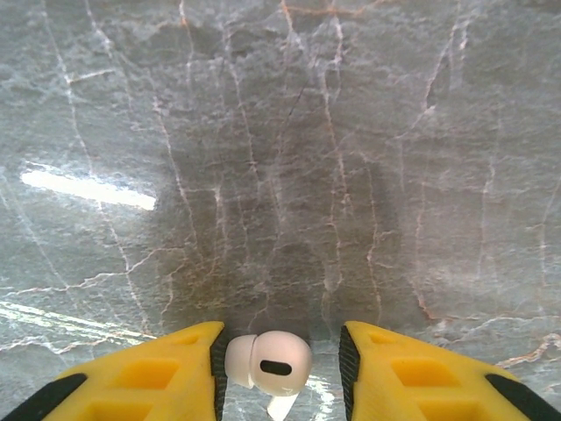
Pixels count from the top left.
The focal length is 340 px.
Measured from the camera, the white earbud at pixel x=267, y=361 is 8.2 centimeters away.
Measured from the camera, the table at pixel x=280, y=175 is 7.5 centimeters away.
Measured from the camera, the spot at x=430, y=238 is 8.2 centimeters away.
